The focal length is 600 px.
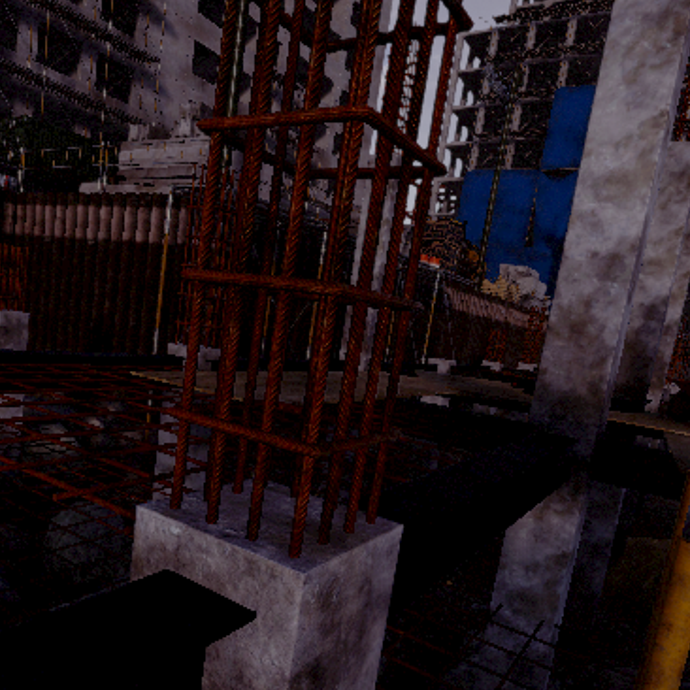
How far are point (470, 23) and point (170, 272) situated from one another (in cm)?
1407

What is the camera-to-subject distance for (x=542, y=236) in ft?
223

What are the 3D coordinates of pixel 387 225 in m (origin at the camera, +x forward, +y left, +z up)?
(12.57, -0.77, 2.30)

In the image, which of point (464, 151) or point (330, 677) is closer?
point (330, 677)

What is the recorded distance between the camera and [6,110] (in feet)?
130

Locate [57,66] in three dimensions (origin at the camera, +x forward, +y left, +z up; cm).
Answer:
(3873, 1841, 1740)

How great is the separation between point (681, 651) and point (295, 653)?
1.18 metres

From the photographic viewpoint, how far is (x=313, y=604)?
1489 millimetres

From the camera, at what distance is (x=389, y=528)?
1.88 meters

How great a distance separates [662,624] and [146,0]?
4721cm

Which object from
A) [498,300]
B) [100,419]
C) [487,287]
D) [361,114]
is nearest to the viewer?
[361,114]

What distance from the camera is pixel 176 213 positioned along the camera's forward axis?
15.0 meters

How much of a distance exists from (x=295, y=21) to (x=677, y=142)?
997cm

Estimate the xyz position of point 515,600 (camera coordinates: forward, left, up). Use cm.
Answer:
(604, -169, -260)

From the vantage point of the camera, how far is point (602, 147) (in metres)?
5.95

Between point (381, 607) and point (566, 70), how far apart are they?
253ft

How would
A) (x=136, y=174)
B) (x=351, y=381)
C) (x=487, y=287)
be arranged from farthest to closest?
(x=487, y=287)
(x=136, y=174)
(x=351, y=381)

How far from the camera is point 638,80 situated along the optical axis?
19.2 ft

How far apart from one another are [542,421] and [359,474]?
4.66m

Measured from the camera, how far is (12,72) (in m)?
33.0

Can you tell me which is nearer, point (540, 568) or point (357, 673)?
point (357, 673)

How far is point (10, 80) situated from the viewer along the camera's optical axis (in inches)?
1307
